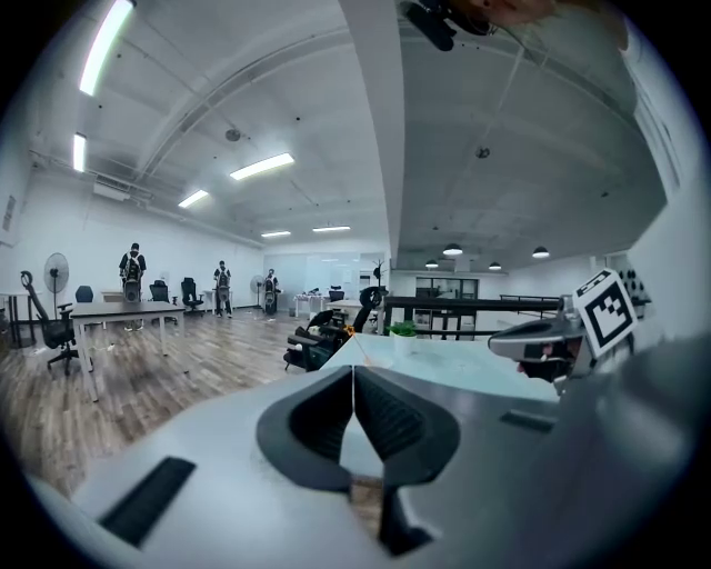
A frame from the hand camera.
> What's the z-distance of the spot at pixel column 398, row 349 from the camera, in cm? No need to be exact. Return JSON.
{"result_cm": 76}
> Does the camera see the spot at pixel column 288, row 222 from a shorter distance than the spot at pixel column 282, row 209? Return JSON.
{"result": false}
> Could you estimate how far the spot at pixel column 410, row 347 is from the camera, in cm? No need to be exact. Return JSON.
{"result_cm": 73}
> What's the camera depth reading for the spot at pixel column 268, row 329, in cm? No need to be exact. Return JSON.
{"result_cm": 358}
